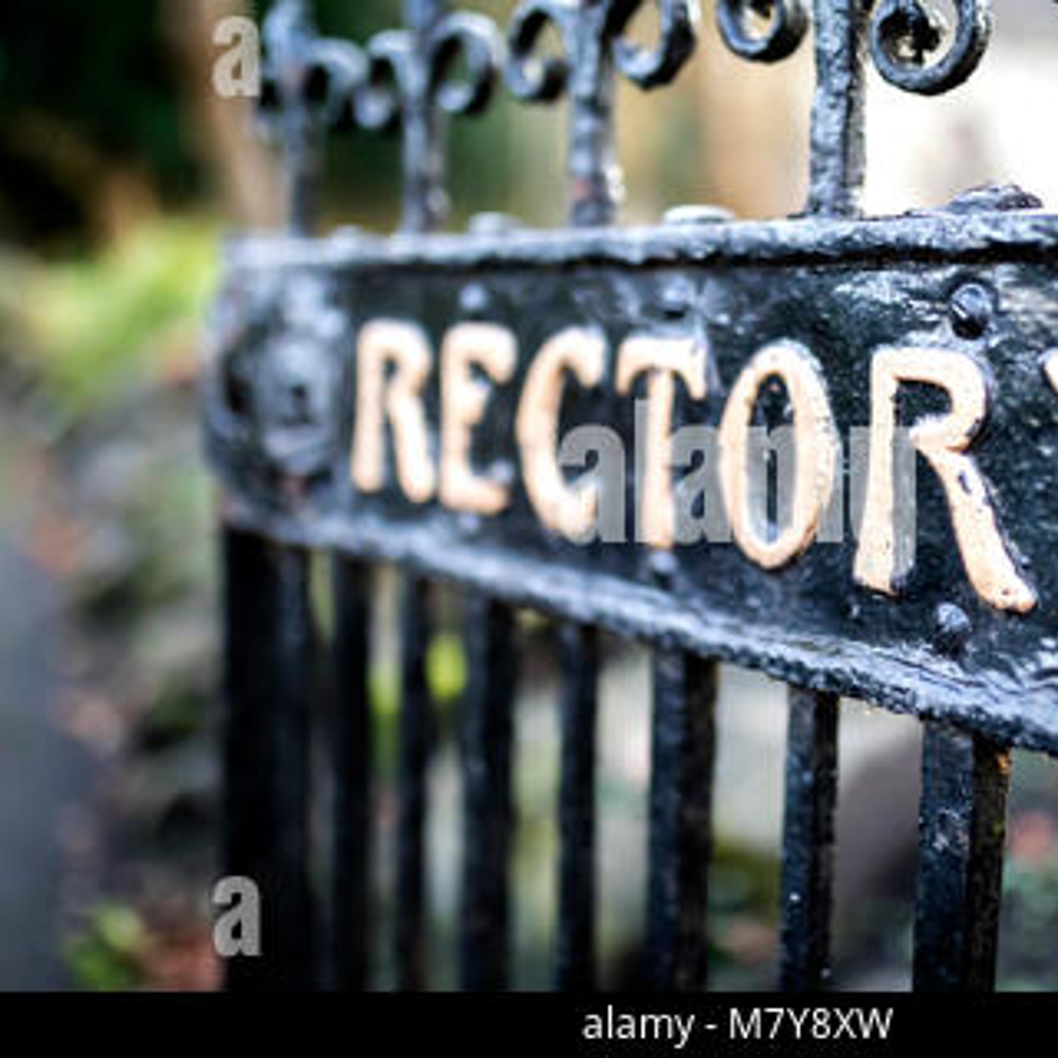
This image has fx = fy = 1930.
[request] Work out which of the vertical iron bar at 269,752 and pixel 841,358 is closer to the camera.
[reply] pixel 841,358
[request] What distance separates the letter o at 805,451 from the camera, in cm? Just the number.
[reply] 58.9
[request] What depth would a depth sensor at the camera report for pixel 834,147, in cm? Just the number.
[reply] 57.9
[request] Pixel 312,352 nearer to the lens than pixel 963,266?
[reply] No.
